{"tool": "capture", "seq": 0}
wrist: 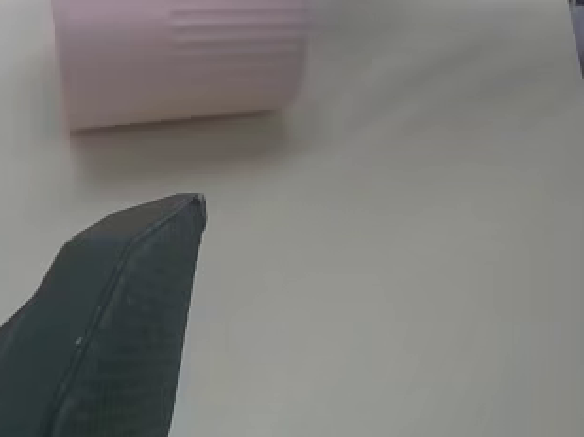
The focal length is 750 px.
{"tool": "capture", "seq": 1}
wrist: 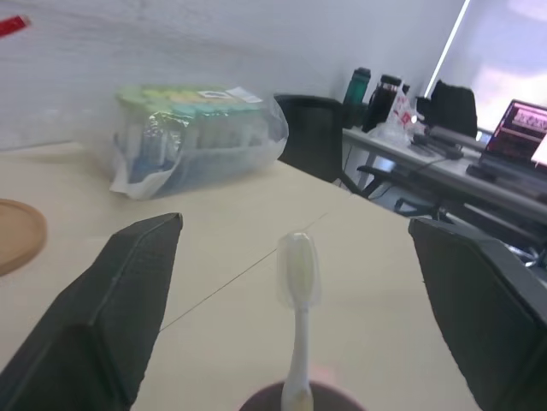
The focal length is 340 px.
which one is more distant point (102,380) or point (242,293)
point (242,293)
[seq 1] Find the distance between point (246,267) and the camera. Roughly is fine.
roughly 405 mm
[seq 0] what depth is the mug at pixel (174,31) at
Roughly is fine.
roughly 284 mm
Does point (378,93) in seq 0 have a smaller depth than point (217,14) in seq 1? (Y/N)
Y
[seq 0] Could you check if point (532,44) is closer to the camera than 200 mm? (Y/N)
N
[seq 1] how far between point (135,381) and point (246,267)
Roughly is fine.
roughly 341 mm
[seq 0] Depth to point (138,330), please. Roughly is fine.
roughly 78 mm
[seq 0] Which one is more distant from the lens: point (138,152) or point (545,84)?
point (545,84)
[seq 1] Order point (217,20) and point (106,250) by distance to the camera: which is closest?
point (106,250)
